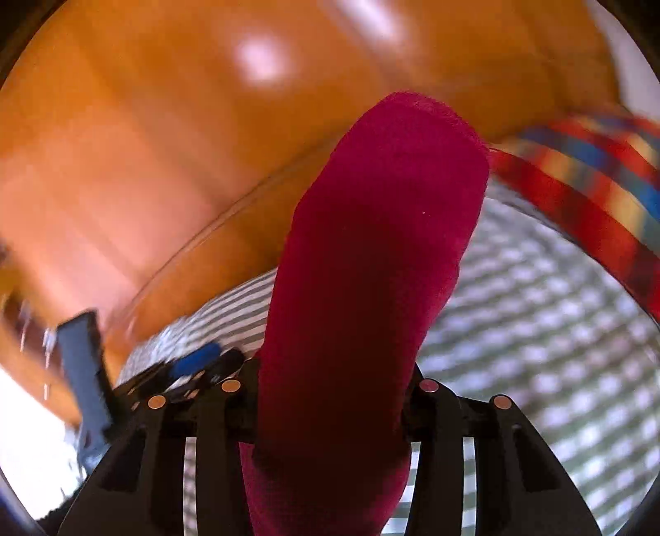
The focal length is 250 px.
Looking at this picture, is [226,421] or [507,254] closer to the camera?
[226,421]

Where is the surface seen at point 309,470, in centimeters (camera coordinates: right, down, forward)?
(-0.7, 5.8, 6.1)

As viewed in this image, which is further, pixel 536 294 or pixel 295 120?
pixel 295 120

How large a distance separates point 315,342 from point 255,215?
44.8cm

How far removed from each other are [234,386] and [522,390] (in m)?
0.19

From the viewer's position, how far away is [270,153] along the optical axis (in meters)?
0.40

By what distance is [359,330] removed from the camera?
73mm

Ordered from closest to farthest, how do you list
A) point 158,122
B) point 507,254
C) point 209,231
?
point 507,254 → point 158,122 → point 209,231

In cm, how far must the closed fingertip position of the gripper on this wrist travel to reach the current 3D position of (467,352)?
12.6

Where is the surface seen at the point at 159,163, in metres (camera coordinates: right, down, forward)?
(-0.331, -0.218, 0.375)

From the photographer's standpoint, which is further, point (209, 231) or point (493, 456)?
point (209, 231)

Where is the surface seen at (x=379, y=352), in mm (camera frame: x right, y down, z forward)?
(14, 22, 72)

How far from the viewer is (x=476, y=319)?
0.20 metres

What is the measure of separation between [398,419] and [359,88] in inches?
17.59

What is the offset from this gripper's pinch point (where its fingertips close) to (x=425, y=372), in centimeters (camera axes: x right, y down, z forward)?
(7.8, 4.4, 6.7)

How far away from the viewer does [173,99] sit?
306 millimetres

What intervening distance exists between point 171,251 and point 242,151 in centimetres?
28.3

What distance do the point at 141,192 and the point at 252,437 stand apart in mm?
547

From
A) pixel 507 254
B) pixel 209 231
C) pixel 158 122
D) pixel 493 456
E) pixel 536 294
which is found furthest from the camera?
pixel 209 231

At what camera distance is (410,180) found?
3.05 inches

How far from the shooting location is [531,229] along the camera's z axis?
0.665 feet

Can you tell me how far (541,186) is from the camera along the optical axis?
19.7 centimetres

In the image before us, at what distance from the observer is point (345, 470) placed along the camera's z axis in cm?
6.1

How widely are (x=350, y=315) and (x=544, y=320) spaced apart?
0.19 m

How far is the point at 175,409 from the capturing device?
0.227 feet

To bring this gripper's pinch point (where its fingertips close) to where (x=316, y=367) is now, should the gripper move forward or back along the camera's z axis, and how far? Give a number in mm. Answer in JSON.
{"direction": "back", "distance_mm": 57}

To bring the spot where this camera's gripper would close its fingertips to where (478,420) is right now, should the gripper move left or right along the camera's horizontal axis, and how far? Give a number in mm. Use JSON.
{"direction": "right", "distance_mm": 48}
